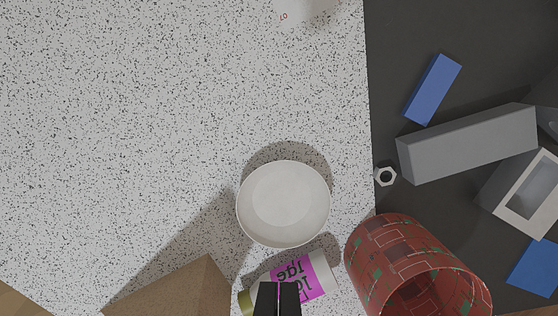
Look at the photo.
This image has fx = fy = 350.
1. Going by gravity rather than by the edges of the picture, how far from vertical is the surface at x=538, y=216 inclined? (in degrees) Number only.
90
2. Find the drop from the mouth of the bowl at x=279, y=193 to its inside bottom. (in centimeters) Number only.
1.8
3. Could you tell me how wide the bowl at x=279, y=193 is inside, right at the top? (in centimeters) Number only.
9.0
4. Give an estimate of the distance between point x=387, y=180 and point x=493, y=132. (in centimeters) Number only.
10.6
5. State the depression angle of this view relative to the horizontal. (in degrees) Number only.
74
